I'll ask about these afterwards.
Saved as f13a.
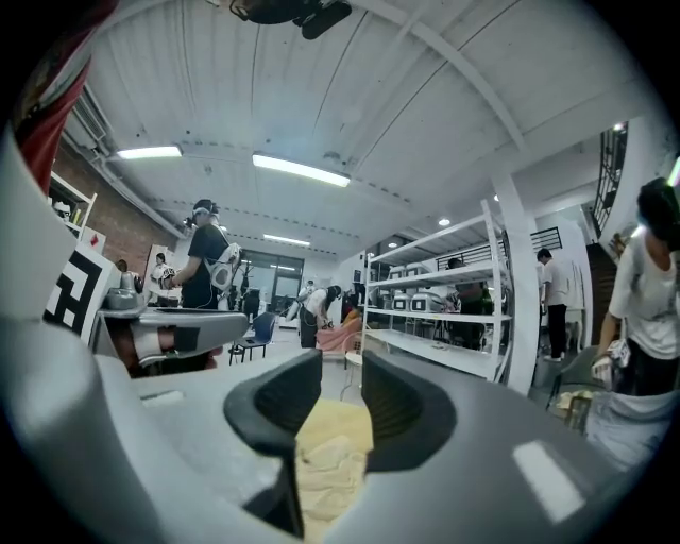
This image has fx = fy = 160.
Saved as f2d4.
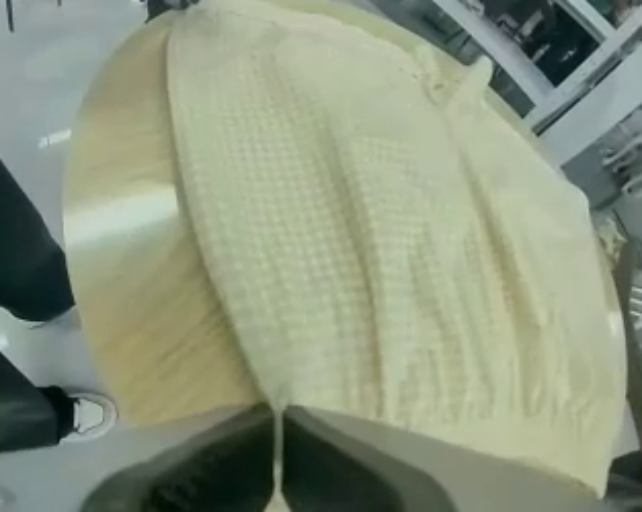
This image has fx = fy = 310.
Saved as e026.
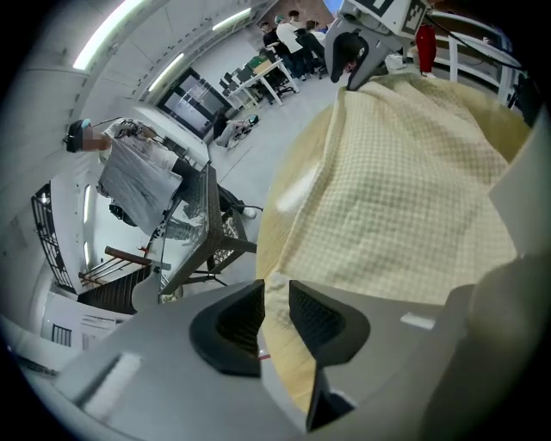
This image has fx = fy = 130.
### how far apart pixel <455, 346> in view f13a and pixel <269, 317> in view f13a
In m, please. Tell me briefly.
2.55 m

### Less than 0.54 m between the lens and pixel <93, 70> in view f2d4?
no

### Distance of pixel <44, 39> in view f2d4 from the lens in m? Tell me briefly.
Estimated at 1.03 m.

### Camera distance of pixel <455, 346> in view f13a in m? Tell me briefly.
Somewhere near 1.60 m.

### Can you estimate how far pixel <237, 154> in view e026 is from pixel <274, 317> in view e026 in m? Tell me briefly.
2.67 m

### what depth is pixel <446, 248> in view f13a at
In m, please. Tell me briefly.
Maybe 1.88 m.

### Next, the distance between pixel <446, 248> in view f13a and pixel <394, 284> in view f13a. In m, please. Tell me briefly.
~0.89 m

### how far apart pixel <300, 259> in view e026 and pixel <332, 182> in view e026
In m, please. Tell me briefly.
Around 0.10 m.

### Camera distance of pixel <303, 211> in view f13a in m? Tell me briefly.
Maybe 3.40 m.

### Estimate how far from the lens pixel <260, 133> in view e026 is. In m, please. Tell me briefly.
Close to 2.13 m.

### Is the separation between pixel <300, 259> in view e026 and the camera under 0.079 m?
no

